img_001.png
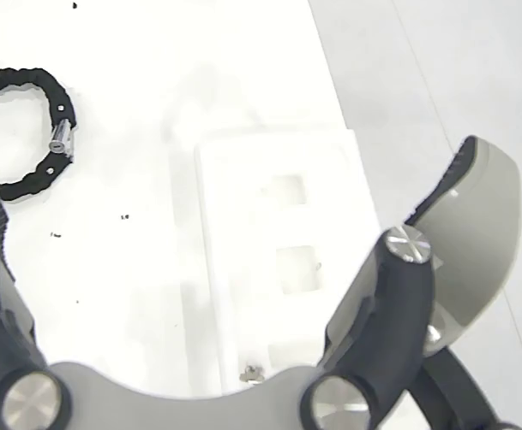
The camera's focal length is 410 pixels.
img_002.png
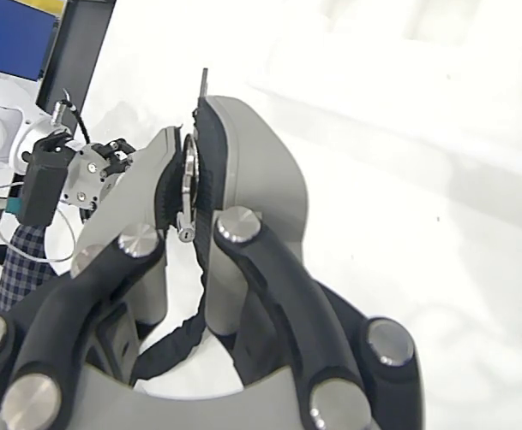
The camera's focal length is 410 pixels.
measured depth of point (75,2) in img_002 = 1.16 meters
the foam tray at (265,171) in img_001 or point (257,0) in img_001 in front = The foam tray at (265,171) in img_001
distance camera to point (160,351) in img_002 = 0.52 meters
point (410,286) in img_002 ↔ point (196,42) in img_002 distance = 0.38 meters
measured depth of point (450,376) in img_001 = 0.10 meters
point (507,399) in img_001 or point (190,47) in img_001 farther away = Point (507,399) in img_001
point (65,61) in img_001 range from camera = 0.49 meters
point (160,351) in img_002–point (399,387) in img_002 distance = 0.48 meters
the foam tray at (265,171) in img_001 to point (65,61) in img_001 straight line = 0.30 meters
